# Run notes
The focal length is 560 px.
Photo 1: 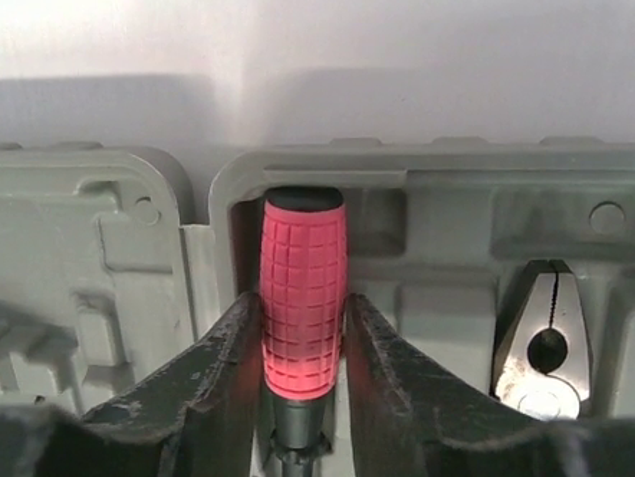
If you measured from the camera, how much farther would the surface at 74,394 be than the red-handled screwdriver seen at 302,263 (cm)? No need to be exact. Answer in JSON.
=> {"result_cm": 5}
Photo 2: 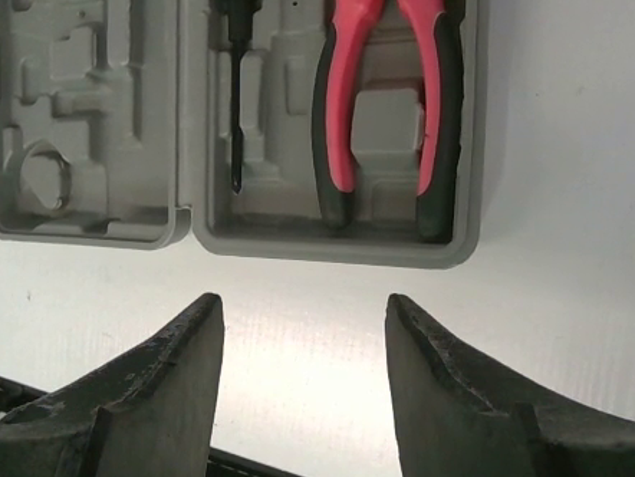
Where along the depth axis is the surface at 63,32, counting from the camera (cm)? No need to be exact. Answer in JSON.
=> {"result_cm": 28}
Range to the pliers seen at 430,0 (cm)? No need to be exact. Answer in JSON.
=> {"result_cm": 20}
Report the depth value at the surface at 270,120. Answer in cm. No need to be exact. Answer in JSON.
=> {"result_cm": 24}
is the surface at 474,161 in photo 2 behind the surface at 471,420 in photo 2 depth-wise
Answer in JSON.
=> {"result": true}
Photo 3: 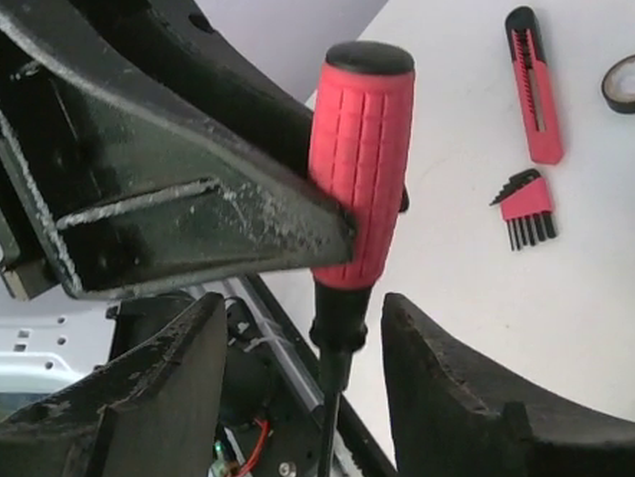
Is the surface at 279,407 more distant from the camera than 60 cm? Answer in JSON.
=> {"result": false}
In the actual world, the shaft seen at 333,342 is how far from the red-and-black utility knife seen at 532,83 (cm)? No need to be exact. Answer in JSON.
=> {"result_cm": 38}
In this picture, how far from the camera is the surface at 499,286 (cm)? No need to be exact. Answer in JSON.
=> {"result_cm": 40}
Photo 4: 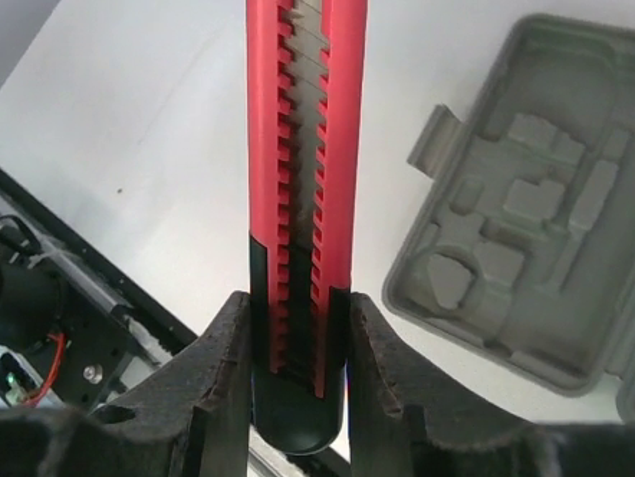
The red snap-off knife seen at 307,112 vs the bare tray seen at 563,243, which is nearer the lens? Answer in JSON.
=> {"result": "red snap-off knife"}
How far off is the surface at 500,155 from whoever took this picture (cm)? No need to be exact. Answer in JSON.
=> {"result_cm": 34}
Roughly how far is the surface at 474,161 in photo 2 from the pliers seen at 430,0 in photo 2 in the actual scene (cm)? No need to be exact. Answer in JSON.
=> {"result_cm": 6}
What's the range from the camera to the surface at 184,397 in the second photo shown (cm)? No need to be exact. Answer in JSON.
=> {"result_cm": 10}
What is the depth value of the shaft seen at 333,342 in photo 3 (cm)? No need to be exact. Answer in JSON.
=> {"result_cm": 14}
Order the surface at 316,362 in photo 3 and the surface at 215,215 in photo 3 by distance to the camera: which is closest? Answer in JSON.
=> {"result": "surface at 215,215 in photo 3"}
